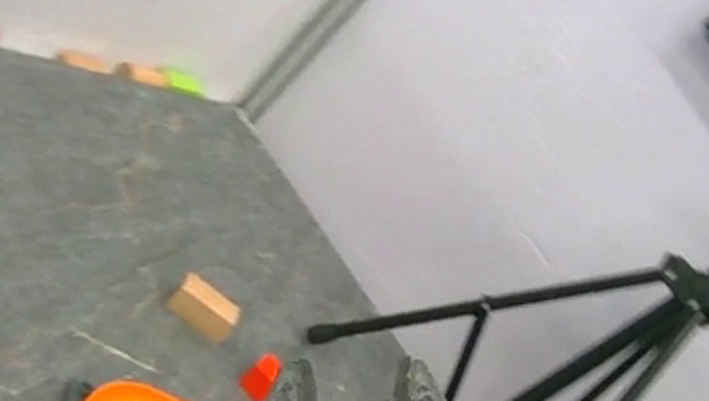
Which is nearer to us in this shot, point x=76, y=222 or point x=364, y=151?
point x=76, y=222
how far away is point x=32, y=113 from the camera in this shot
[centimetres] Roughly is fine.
71
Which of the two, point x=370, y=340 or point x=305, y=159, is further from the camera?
point x=305, y=159
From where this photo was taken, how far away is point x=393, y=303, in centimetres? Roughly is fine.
93
